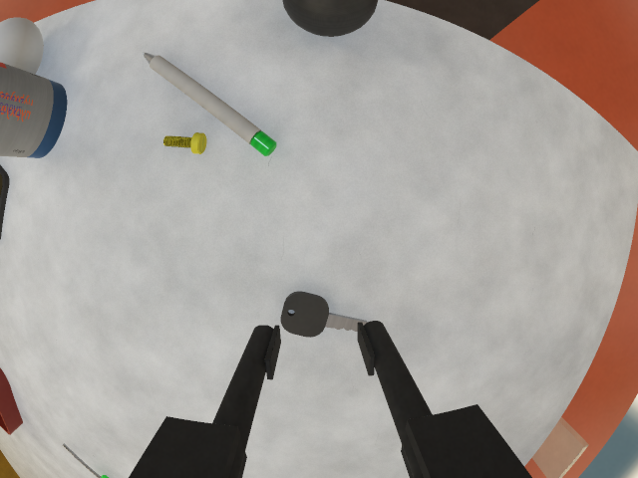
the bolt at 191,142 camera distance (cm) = 13
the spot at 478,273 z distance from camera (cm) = 15
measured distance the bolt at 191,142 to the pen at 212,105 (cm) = 2
